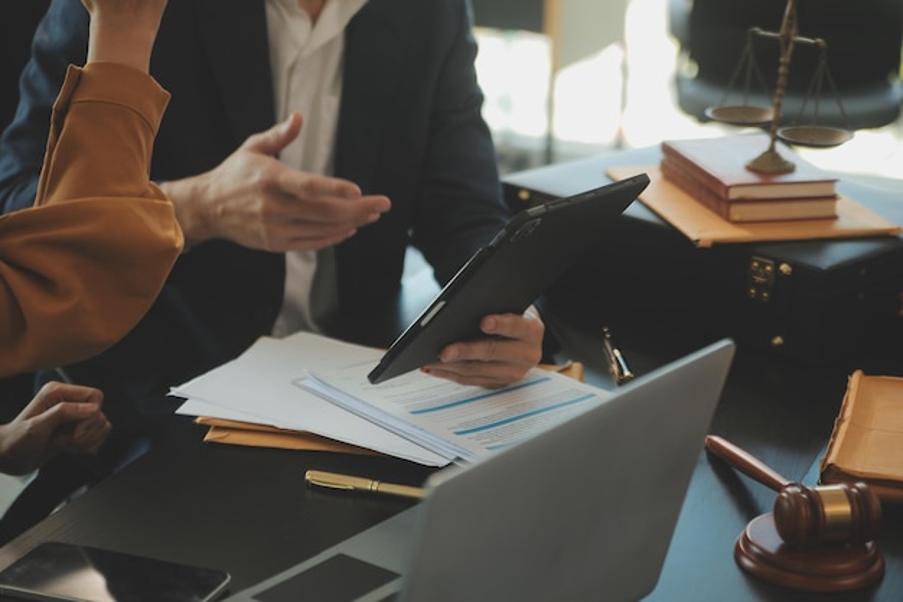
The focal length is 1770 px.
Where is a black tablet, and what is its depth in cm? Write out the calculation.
Position in the image: (509, 272)
Edges: (371, 378), (642, 173)
Span in pixels = √((642 − 371)² + (378 − 173)²) = 340 px
Real span ≈ 26.6 cm
Distance = focal length × real span / span in pixels = 1770 × 26.6 / 340 = 138.5 cm
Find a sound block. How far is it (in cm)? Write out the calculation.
Position in the image: (807, 560)
Edges: (734, 547), (883, 575)
Span in pixels = √((883 − 734)² + (575 − 547)²) = 152 px
Real span ≈ 10.7 cm
Distance = focal length × real span / span in pixels = 1770 × 10.7 / 152 = 124.6 cm
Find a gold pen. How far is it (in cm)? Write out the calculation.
Position in the image: (361, 484)
Edges: (305, 475), (423, 493)
Span in pixels = √((423 − 305)² + (493 − 475)²) = 119 px
Real span ≈ 9.1 cm
Distance = focal length × real span / span in pixels = 1770 × 9.1 / 119 = 135.4 cm
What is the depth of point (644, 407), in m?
1.084
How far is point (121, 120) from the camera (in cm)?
131.1
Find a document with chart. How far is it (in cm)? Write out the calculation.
Position in the image: (456, 406)
Edges: (297, 383), (603, 400)
Span in pixels = √((603 − 297)² + (400 − 383)²) = 306 px
Real span ≈ 25.2 cm
Distance = focal length × real span / span in pixels = 1770 × 25.2 / 306 = 145.8 cm
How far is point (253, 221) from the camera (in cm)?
157.0
